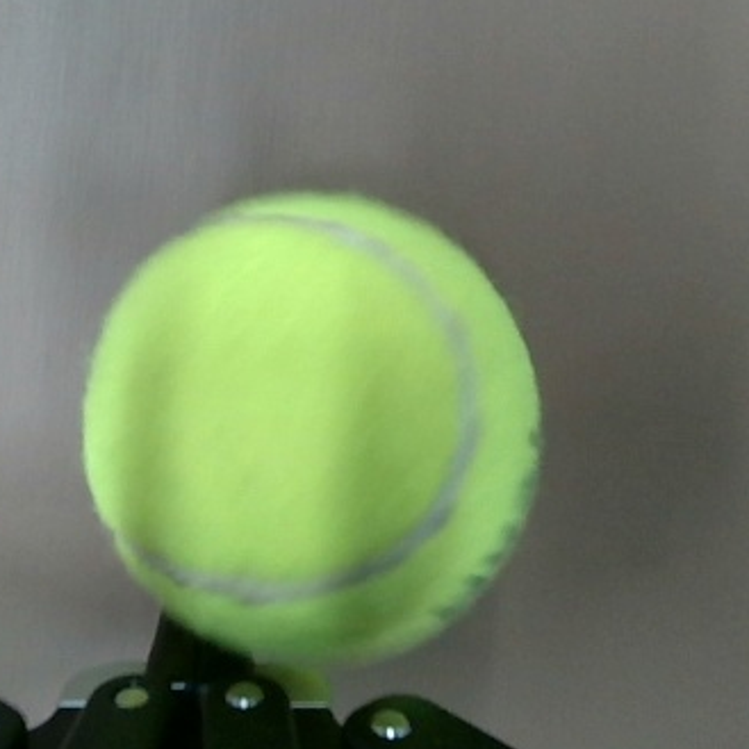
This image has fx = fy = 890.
Would a ruler show the yellow-green tennis ball as wider than 3.5 centimetres?
A: Yes
B: No
A: Yes
